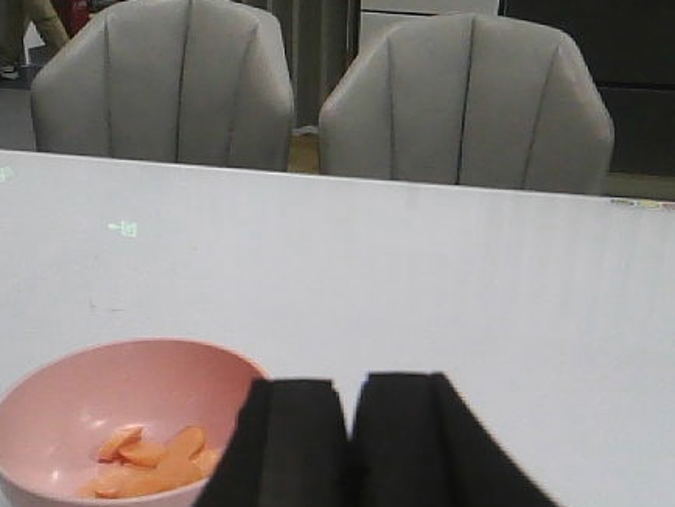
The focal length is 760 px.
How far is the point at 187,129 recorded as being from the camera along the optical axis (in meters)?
1.44

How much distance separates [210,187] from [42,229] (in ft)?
0.66

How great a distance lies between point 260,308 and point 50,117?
3.032 ft

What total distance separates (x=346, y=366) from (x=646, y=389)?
19.9 cm

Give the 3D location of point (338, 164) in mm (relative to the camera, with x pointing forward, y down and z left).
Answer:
(1278, -150, -1)

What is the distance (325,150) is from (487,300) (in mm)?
690

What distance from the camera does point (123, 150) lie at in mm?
1445

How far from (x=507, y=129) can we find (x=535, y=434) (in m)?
0.92

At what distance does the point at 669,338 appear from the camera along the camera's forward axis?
0.58 meters

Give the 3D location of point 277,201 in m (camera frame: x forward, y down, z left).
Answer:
(0.845, -0.058, 0.066)

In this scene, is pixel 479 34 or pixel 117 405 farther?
pixel 479 34

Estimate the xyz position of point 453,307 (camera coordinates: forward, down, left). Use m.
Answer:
(0.618, 0.043, -0.093)

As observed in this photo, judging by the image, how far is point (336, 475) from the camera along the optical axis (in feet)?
0.31

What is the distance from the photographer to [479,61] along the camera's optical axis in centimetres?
132.6

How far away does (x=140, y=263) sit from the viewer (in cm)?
67.4

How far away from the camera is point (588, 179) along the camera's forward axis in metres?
1.21

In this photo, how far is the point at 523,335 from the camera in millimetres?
578

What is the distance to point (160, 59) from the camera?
1.43 m

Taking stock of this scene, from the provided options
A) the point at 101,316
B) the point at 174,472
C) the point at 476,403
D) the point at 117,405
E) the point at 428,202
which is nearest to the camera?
the point at 174,472

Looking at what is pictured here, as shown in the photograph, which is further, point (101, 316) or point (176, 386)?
point (101, 316)

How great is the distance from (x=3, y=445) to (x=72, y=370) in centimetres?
6.1

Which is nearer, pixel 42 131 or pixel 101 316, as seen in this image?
pixel 101 316

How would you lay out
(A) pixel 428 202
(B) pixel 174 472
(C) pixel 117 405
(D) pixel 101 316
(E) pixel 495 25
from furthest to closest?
(E) pixel 495 25, (A) pixel 428 202, (D) pixel 101 316, (C) pixel 117 405, (B) pixel 174 472
